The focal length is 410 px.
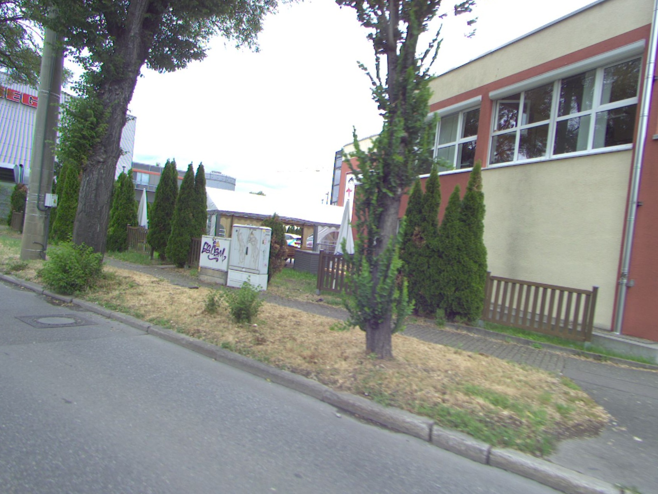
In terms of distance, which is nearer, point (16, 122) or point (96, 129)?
point (96, 129)

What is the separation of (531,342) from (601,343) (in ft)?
4.30

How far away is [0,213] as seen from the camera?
30.5 meters

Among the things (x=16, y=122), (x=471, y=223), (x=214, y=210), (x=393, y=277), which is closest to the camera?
(x=393, y=277)

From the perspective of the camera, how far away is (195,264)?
13.1 meters

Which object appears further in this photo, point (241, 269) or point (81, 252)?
point (241, 269)

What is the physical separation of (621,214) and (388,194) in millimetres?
6106

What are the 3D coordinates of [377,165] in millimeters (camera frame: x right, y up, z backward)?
(593, 948, -4934)

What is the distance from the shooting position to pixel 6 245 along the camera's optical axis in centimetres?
1382

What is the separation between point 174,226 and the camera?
13.2m

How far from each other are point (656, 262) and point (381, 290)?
20.0 ft

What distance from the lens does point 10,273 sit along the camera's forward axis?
9353 mm

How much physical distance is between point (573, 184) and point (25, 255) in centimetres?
1356

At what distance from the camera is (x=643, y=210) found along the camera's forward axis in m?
7.54

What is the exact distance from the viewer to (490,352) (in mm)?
6476

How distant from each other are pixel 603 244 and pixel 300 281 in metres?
8.22

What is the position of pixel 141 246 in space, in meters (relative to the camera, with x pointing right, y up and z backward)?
(-6.86, 0.00, -15.18)

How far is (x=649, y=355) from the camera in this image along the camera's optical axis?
6.55 meters

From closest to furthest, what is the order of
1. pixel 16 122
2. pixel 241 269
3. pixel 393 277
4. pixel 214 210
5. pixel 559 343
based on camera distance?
pixel 393 277 < pixel 559 343 < pixel 241 269 < pixel 214 210 < pixel 16 122

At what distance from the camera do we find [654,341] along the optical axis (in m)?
7.16

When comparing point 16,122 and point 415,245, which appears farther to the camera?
point 16,122

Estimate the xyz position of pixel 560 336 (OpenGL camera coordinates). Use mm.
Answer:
(4290, -1591, -7306)

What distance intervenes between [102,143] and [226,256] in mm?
3888
